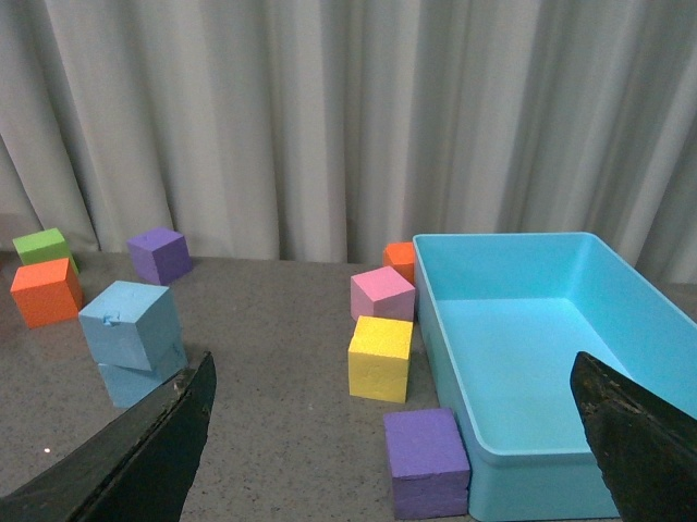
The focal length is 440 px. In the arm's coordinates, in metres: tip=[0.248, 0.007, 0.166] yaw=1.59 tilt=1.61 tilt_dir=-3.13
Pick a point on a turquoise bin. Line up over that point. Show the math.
Turquoise bin: at (436, 315)
Going straight down, the gripper lands: below the image
Gap right in the image ≈ 0.069 m
Gap up in the image ≈ 0.262 m
Image right, in the arm's axes = (cos(yaw), sin(yaw)) = (cos(1.59), sin(1.59)) = (-0.019, 1.000)
Image up, in the arm's axes = (-sin(yaw), cos(yaw)) = (-1.000, -0.019)
Move = gap right × image right + gap up × image up = 0.069 × (-0.019, 1.000) + 0.262 × (-1.000, -0.019) = (-0.263, 0.064) m
Goal = tip + move = (0.248, 0.007) + (-0.263, 0.064) = (-0.015, 0.071) m
Length of the move = √((-0.263)² + 0.064²) = 0.271 m
Lined up before the move (within 0.02 m)? 0.271 ≥ 0.02, so no
